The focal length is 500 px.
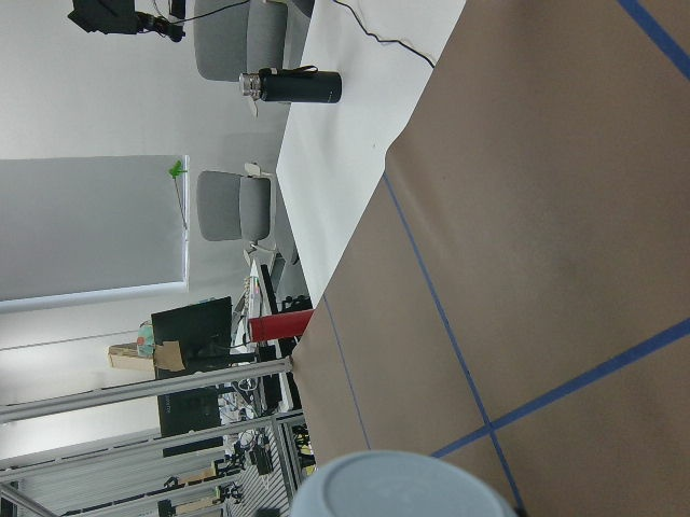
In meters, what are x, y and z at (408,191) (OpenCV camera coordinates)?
(0.088, -0.094, 0.714)

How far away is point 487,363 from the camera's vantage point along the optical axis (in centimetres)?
58.4

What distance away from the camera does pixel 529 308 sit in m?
0.510

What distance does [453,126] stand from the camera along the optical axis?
0.598 meters

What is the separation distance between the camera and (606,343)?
0.428 m

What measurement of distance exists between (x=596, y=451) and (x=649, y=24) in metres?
0.357

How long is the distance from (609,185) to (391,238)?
397mm

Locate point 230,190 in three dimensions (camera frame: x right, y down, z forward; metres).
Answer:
(-0.694, -0.400, 2.979)

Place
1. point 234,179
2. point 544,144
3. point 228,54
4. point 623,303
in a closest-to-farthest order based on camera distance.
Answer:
point 623,303
point 544,144
point 228,54
point 234,179

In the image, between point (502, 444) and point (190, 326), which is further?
point (190, 326)

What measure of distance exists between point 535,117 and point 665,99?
0.424ft

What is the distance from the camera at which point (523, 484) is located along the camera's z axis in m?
0.546

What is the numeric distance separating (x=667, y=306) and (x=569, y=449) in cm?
18.4

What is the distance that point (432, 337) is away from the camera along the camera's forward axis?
0.695 metres

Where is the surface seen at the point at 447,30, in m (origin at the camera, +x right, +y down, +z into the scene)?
(0.155, -0.346, 0.762)

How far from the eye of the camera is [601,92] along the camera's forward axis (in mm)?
408

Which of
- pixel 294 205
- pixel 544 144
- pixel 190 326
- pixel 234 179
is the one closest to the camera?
pixel 544 144

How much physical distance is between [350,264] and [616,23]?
62.3 cm

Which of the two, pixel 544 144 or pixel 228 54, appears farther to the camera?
pixel 228 54

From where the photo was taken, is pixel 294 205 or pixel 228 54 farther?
pixel 228 54

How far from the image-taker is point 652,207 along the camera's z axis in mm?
377

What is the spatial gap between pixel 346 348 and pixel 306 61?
2.632 feet

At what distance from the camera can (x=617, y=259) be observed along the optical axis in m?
0.411
